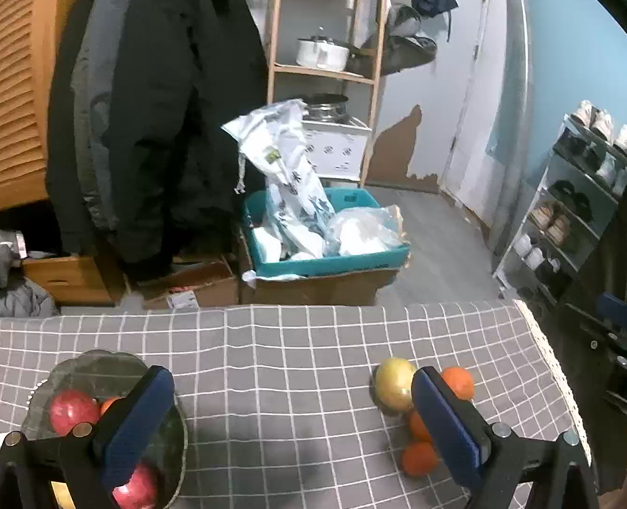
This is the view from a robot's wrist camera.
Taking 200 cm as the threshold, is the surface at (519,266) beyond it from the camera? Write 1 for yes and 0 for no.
0
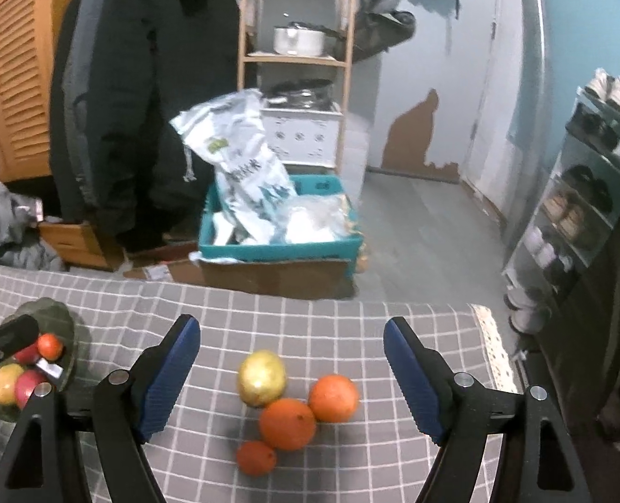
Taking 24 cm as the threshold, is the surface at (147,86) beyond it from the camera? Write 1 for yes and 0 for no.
1
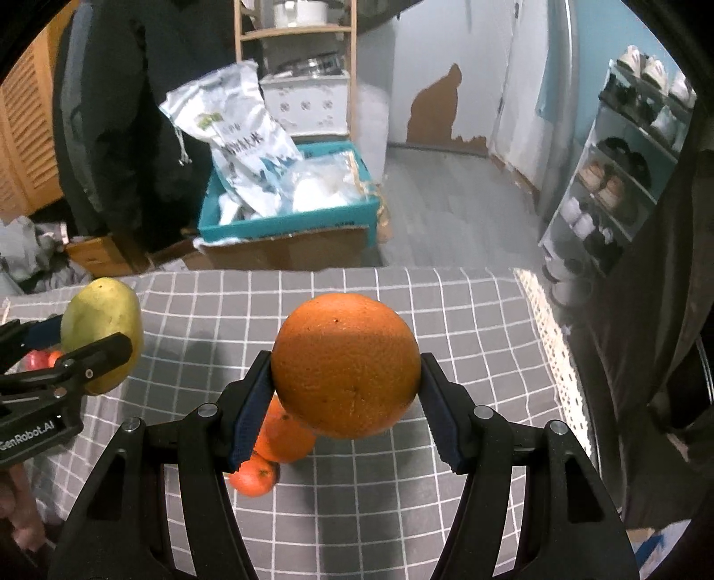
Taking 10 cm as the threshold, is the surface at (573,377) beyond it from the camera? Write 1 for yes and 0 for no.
1
